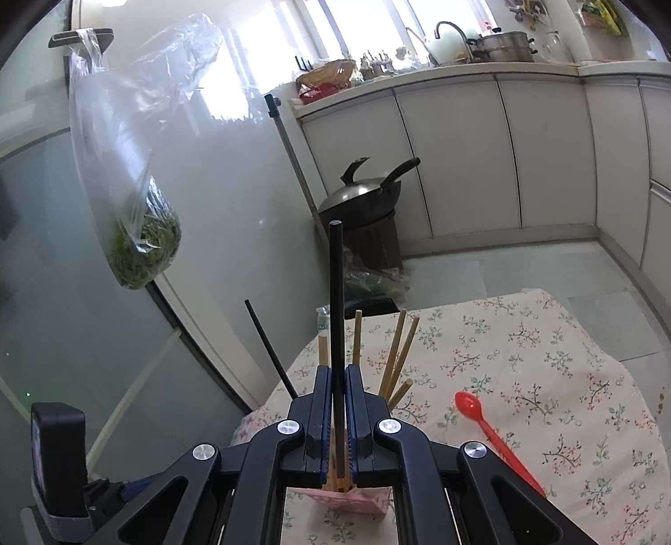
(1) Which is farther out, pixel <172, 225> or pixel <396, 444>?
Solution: pixel <172, 225>
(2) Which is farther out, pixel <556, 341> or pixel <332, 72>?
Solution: pixel <332, 72>
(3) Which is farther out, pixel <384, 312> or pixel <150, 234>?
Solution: pixel <384, 312>
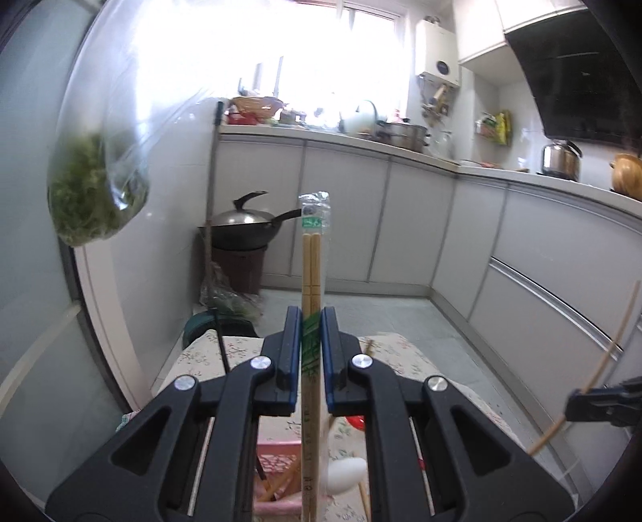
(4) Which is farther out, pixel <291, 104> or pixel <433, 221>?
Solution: pixel <291, 104>
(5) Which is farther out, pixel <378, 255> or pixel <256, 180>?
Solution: pixel <378, 255>
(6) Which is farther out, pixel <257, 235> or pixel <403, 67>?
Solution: pixel <403, 67>
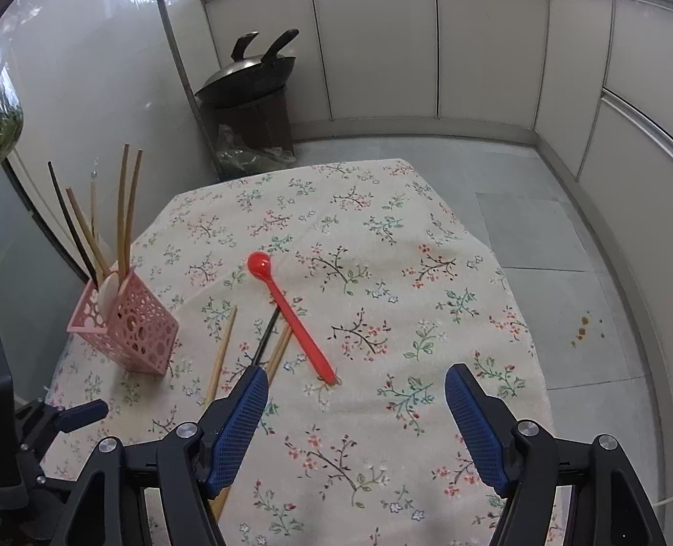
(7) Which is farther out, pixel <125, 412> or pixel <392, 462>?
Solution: pixel <125, 412>
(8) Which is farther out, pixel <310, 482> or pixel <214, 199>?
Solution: pixel <214, 199>
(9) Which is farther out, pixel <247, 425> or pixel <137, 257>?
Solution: pixel <137, 257>
